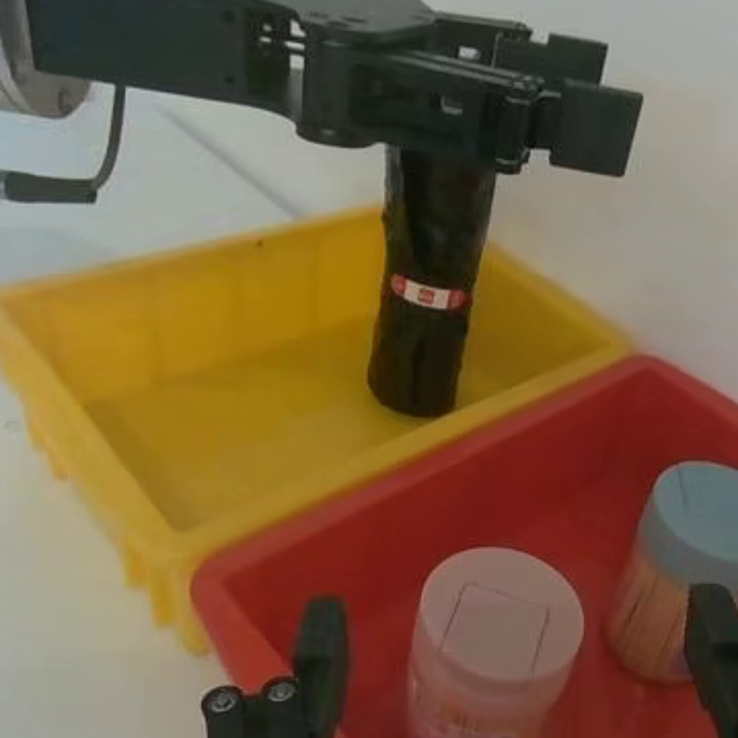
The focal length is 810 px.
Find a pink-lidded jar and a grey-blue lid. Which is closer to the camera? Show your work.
Pink-lidded jar: at (500, 628), depth ≈ 22.8 cm
Grey-blue lid: at (714, 525), depth ≈ 27.1 cm
Compare the depths: 22.8 < 27.1
Closer to the camera: pink-lidded jar
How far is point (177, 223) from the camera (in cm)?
53.8
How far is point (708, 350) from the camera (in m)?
0.366
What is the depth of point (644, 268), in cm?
37.5
